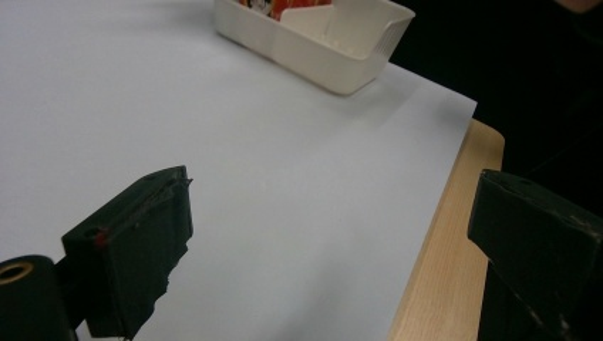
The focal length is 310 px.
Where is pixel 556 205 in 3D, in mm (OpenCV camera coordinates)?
(57, 8, 68)

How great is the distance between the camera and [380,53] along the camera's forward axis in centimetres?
35.6

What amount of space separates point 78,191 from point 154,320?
0.10 meters

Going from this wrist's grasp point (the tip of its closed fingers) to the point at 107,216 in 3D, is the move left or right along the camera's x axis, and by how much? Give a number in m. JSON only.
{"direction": "left", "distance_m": 0.050}

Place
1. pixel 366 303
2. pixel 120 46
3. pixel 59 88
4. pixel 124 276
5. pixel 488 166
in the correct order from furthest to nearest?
pixel 488 166 > pixel 120 46 > pixel 59 88 > pixel 366 303 > pixel 124 276

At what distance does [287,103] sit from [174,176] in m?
0.26

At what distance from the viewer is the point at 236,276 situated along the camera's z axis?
0.17 m

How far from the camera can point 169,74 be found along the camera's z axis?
31.1cm

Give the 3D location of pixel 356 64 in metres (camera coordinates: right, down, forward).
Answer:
(0.059, -0.115, 0.334)

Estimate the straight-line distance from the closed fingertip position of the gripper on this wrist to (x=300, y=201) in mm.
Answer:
116

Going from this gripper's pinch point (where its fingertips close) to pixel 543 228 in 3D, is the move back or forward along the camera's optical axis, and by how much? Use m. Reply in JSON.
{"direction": "back", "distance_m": 0.047}

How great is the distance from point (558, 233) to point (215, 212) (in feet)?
0.58

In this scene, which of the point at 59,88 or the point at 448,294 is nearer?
the point at 448,294

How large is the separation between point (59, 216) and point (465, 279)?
0.913ft

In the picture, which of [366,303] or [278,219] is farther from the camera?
[278,219]

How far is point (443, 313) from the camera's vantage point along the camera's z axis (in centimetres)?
21.1

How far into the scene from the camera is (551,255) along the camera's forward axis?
0.211 feet

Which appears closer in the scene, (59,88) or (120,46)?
(59,88)

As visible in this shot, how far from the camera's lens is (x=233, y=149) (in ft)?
0.82

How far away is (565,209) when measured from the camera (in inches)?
2.61

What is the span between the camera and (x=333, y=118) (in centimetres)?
32.8

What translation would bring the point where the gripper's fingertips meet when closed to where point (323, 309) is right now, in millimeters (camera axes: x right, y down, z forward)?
(3, 70, 58)

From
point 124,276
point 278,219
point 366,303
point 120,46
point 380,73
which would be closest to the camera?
point 124,276

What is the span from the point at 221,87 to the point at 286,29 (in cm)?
10.3

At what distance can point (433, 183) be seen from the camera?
28.6 centimetres

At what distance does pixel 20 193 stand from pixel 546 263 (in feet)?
0.79

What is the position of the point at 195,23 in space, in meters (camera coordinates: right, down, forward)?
(-0.147, -0.205, 0.426)
